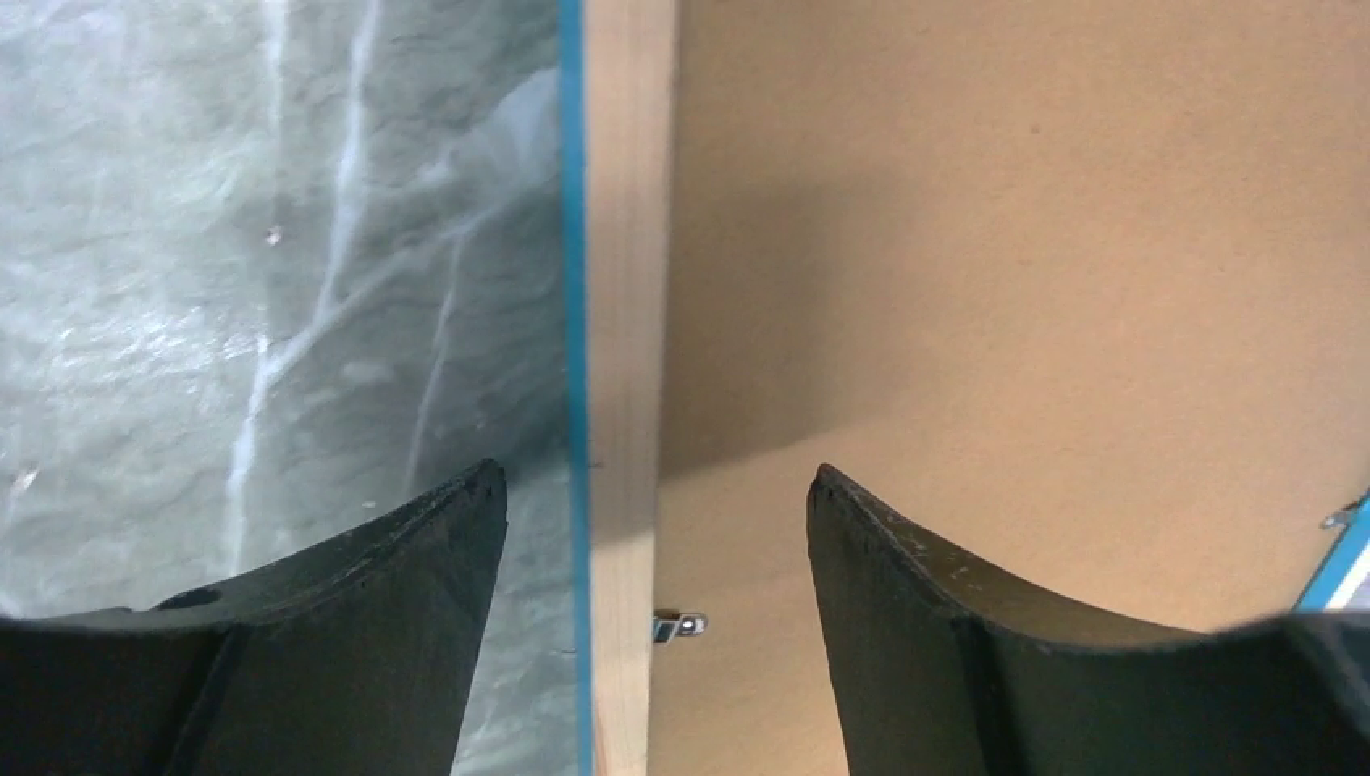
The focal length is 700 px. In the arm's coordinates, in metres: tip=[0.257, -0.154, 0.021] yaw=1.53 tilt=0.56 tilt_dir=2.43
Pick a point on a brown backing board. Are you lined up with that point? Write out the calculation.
Brown backing board: pixel (1002, 243)
Where the gripper would land: (639, 450)
Offset right in the picture ≈ 0.087 m
Offset up in the picture ≈ 0.042 m
Picture right, in the arm's axes = (cos(yaw), sin(yaw)) = (cos(1.53), sin(1.53)) = (0.041, 0.999)
Picture up, in the arm's axes = (-sin(yaw), cos(yaw)) = (-0.999, 0.041)
Move = offset right × picture right + offset up × picture up = 0.087 × (0.041, 0.999) + 0.042 × (-0.999, 0.041) = (-0.038, 0.089) m
New position = tip + move = (0.257, -0.154) + (-0.038, 0.089) = (0.219, -0.065) m
Length of the move = √((-0.038)² + 0.089²) = 0.097 m
Lined up (within 0.02 m)? 0.097 ≥ 0.02, so no
